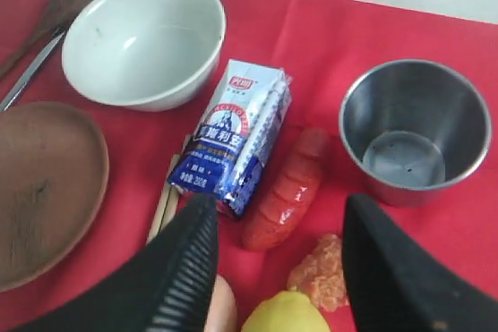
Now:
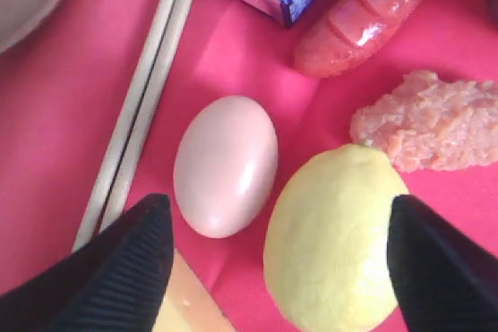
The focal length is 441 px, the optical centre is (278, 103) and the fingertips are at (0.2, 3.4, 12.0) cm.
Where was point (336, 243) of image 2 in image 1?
out of view
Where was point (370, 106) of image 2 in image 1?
[298, 265]
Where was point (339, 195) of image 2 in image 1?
[270, 324]
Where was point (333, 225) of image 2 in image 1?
out of view
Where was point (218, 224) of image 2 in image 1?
out of view
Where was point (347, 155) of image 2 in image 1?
[277, 298]
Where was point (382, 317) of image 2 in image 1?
out of view
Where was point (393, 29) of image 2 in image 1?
[303, 209]
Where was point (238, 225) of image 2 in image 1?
out of view
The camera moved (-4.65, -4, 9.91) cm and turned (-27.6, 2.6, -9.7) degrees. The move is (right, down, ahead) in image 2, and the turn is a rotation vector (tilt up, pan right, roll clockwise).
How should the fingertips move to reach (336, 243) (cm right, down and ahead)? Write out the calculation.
In image 1: out of view, so can't triangulate
Estimated depth ~ 15.0 cm
Right of the camera = (x - centre x) * depth / focal length = (336 - 278) * 15.0 / 441 = 2.0 cm
Down from the camera = (y - centre y) * depth / focal length = (243 - 103) * 15.0 / 441 = 4.8 cm
Offset = (right, down, depth) - fingertips = (2.0, 4.8, 15.0) - (0.2, 3.4, 12.0) = (1.8, 1.4, 3.0) cm
Between the fingers? no
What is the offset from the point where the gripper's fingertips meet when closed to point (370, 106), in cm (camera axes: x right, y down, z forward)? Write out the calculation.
In image 1: (298, 265)
Lens distortion: small
Without the rotation = (298, 265) rotated by (27.6, -2.6, 9.7) degrees = (269, 46)
Shift in x = 269 - 370 = -101 px
Pixels from centre = 269 - 278 = -9 px
Depth = (focal length * move right - pixels from centre * move ahead) / shift = (441 * (-4.65) - (-9) * 9.91) / (-101) = (-2050.65 - (-89.19)) / (-101) = -1961.46 / (-101) = 19.4 cm
Right of the camera = (x - centre x) * depth / focal length = (370 - 278) * 19.4 / 441 = 4.0 cm
Down from the camera = (y - centre y) * depth / focal length = (106 - 103) * 19.4 / 441 = 0.1 cm
Offset = (right, down, depth) - fingertips = (4.0, 0.1, 19.4) - (0.2, 3.4, 12.0) = (3.8, -3.3, 7.4) cm
Between the fingers? no
